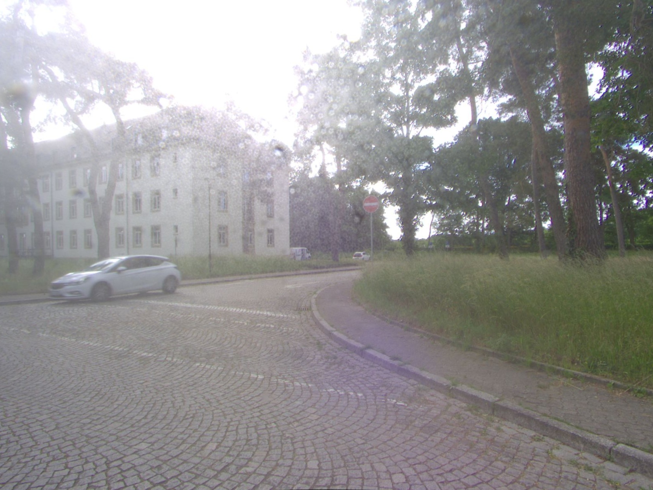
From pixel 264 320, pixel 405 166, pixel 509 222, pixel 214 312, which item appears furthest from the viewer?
pixel 509 222

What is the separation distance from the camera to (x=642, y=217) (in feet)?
262

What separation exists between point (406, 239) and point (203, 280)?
10.4 m

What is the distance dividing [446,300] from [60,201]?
183 ft

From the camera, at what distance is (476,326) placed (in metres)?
6.51

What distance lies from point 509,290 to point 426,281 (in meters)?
2.67

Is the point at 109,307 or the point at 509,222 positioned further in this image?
the point at 509,222

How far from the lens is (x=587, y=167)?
948 cm

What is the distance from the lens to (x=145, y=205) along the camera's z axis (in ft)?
138

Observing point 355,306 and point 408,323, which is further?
point 355,306

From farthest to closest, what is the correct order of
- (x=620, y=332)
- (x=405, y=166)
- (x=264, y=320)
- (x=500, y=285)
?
(x=405, y=166) > (x=264, y=320) > (x=500, y=285) > (x=620, y=332)

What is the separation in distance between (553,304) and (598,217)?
5.03 meters

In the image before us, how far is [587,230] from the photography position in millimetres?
9553

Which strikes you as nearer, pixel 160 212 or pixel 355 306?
pixel 355 306

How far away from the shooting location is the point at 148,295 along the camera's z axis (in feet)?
47.6

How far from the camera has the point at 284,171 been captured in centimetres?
5244

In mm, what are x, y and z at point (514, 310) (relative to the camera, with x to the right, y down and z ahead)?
(2818, 945, 6007)

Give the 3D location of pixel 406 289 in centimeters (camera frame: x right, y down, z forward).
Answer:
(180, 97, 905)

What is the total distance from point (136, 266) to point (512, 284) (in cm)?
1265

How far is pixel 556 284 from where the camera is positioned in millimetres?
5851

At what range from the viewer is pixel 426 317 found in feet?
24.5

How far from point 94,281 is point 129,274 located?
1.17m

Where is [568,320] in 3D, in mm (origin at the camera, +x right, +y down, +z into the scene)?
(3259, 982, 5386)
